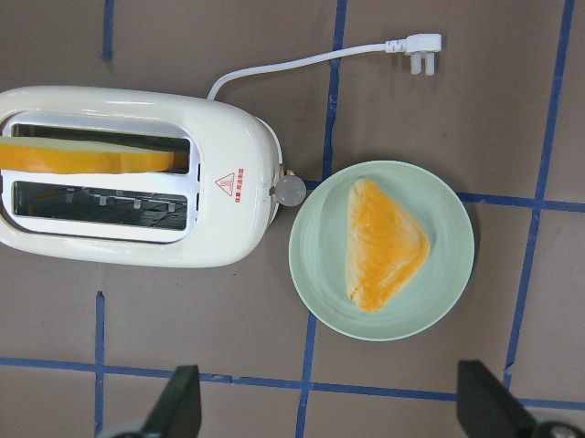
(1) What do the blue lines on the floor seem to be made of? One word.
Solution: Tape
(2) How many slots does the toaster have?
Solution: Two slots
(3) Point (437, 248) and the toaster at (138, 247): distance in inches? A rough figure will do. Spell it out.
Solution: twelve inches
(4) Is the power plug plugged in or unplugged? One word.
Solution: Unplugged
